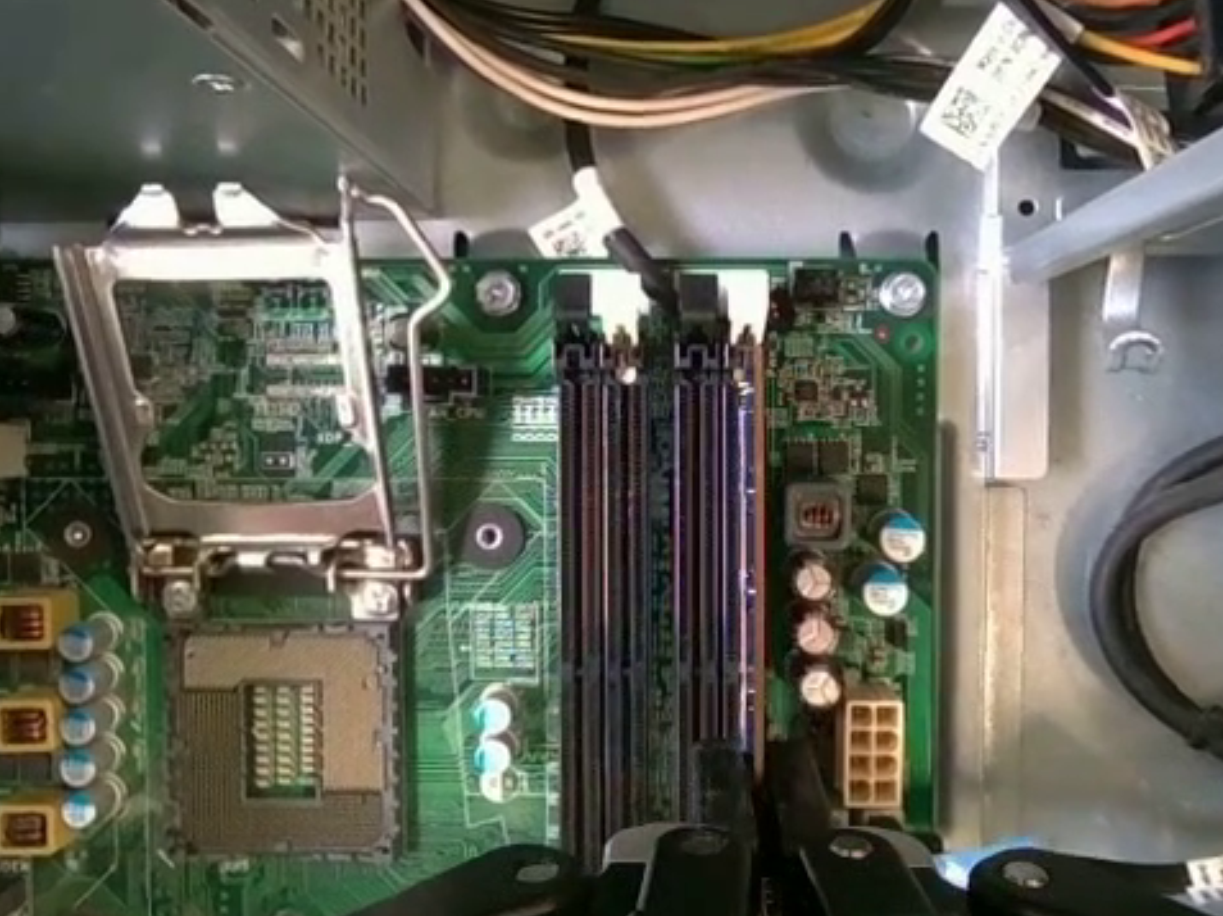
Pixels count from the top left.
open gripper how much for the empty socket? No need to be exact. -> 4 centimeters
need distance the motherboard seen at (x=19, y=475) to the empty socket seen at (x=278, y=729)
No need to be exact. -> 6 centimeters
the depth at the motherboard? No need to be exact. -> 18 centimeters
